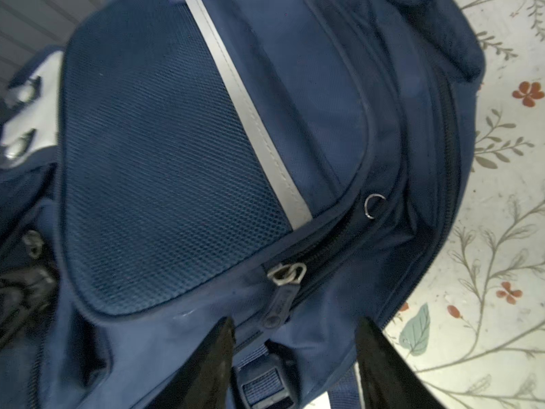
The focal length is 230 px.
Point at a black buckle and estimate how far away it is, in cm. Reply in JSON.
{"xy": [270, 364], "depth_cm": 14.1}
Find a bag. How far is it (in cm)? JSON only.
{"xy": [236, 172], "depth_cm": 10.8}
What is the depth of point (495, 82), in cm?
16.4
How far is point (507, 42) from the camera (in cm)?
16.5
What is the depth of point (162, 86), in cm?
13.3
